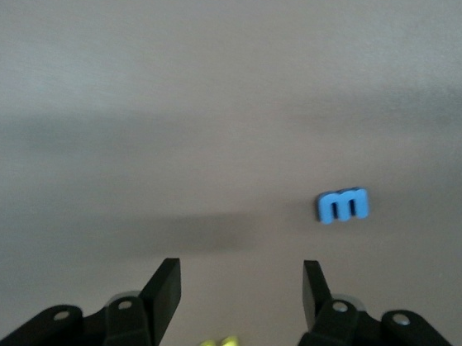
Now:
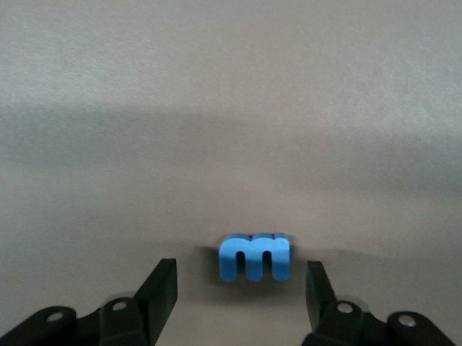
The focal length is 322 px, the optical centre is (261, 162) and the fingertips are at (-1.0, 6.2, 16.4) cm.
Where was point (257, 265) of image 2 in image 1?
[346, 209]
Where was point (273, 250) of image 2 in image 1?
[356, 198]
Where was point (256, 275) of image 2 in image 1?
[345, 216]
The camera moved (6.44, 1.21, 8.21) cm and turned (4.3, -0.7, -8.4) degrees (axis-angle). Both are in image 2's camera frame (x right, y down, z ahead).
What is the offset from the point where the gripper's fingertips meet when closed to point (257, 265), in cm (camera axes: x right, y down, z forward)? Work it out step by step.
Match in image 1: (346, 209)
Lens distortion: small
Corrected for the turn = (346, 209) rotated by (-4.3, 0.7, 8.4) degrees = (342, 247)
Parallax in x = 342 - 257 = 85 px
Pixels from centre = 342 - 261 = 81 px
Depth = (focal length · move right - pixels from centre · move ahead) / parallax = (322 · 6.44 - 81 · 8.21) / 85 = (2073.68 - 665.01) / 85 = 1408.67 / 85 = 16.6 cm
Right of the camera = (x - centre x) · depth / focal length = (257 - 261) · 16.6 / 322 = -0.2 cm
Down from the camera = (y - centre y) · depth / focal length = (265 - 162) · 16.6 / 322 = 5.3 cm
From the fingertips = (right, down, depth) - fingertips = (-0.2, 5.3, 16.6) - (-1.0, 6.2, 16.4) = (0.8, -0.9, 0.2) cm
Between the fingers? yes
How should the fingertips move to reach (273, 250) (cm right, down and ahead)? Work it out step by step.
Match in image 1: (356, 198)
Lens distortion: small
Corrected for the turn = (356, 198) rotated by (-4.3, 0.7, 8.4) degrees = (353, 237)
Parallax in x = 353 - 273 = 80 px
Pixels from centre = 353 - 261 = 92 px
Depth = (focal length · move right - pixels from centre · move ahead) / parallax = (322 · 6.44 - 92 · 8.21) / 80 = (2073.68 - 755.32) / 80 = 1318.36 / 80 = 16.5 cm
Right of the camera = (x - centre x) · depth / focal length = (273 - 261) · 16.5 / 322 = 0.6 cm
Down from the camera = (y - centre y) · depth / focal length = (250 - 162) · 16.5 / 322 = 4.5 cm
From the fingertips = (right, down, depth) - fingertips = (0.6, 4.5, 16.5) - (-1.0, 6.2, 16.4) = (1.6, -1.7, 0.1) cm
Between the fingers? maybe
